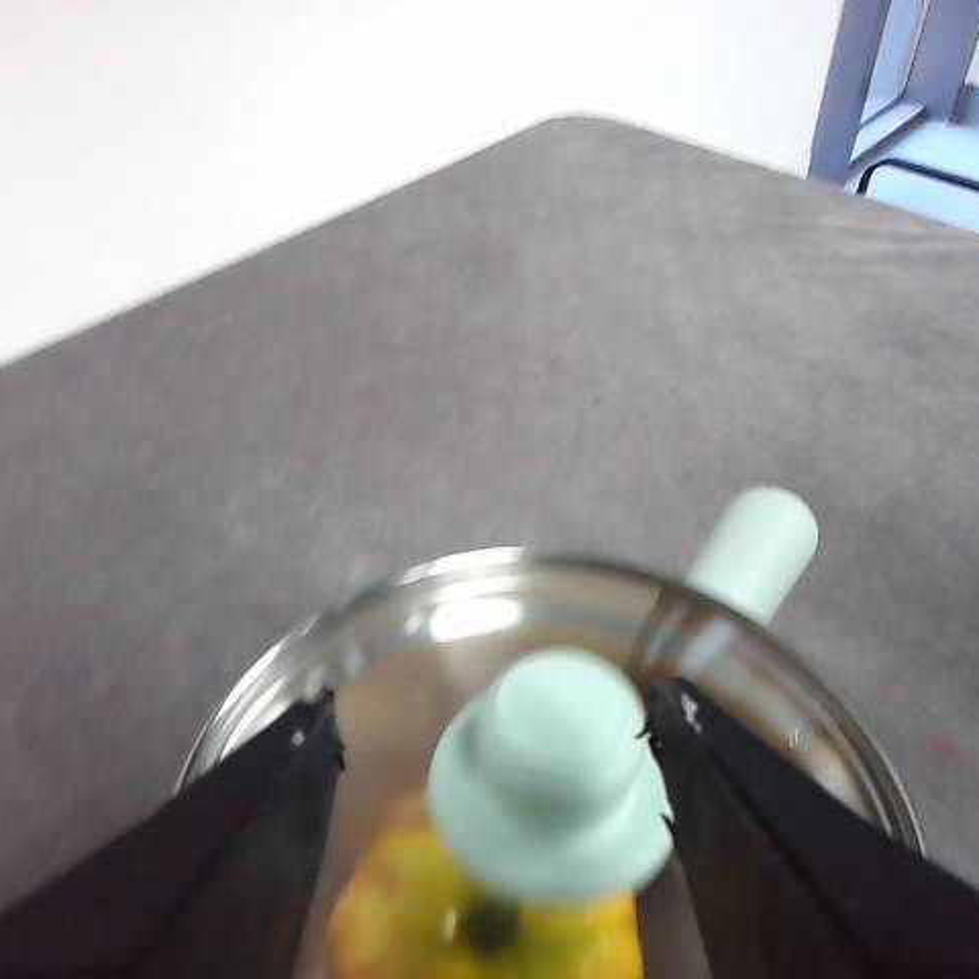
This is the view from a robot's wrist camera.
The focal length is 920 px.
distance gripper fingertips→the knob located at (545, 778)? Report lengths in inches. I'd put it at 1.8 inches.
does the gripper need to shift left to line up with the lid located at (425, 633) yes
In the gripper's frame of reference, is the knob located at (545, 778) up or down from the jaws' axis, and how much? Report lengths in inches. It's 1.4 inches down.
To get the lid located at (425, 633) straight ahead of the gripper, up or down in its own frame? Move down.
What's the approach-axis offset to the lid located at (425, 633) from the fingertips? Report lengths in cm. 10.6 centimetres or so.
